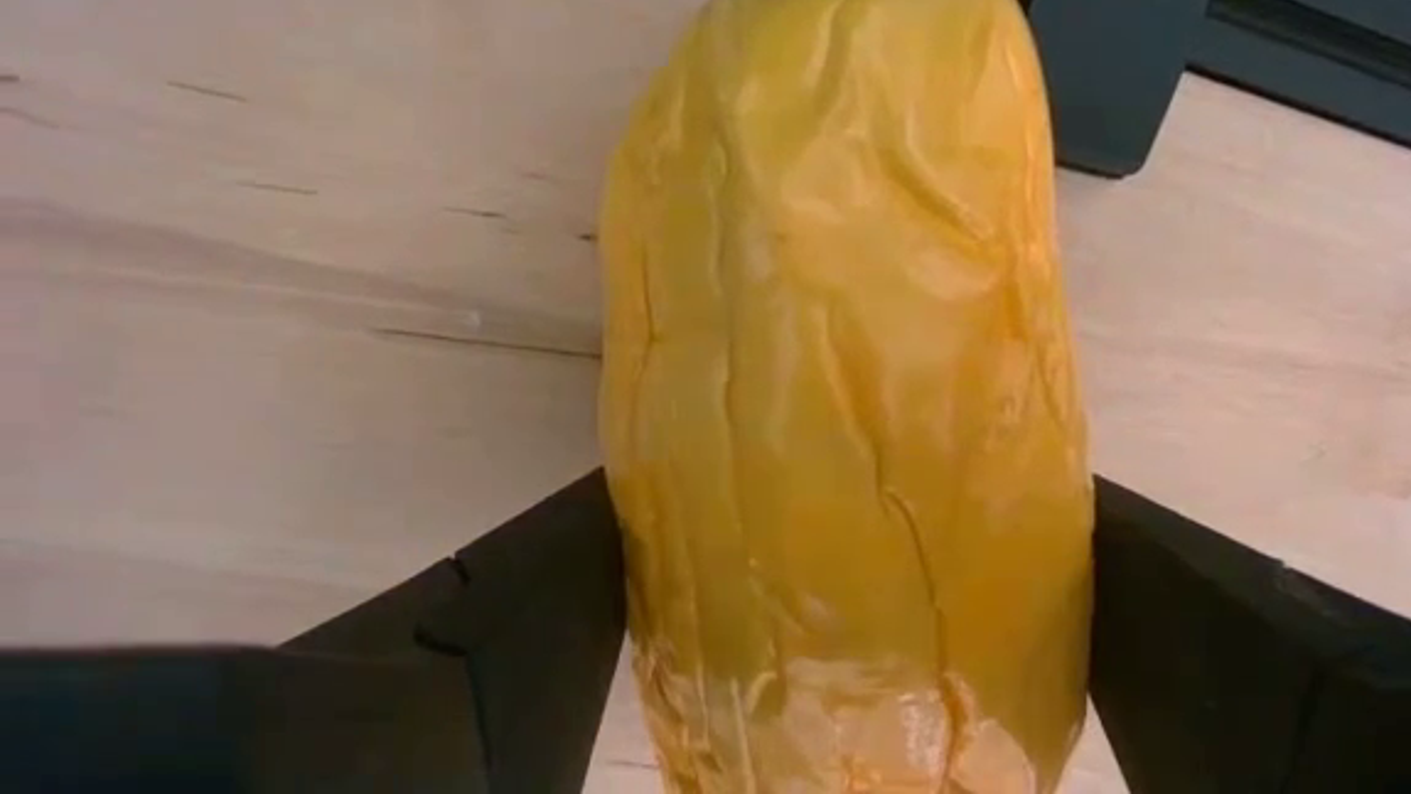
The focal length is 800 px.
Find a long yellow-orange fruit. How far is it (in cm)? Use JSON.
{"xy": [844, 436], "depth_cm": 7.6}
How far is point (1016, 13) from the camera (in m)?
0.086
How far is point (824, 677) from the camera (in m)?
0.078
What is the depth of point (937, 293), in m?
0.077
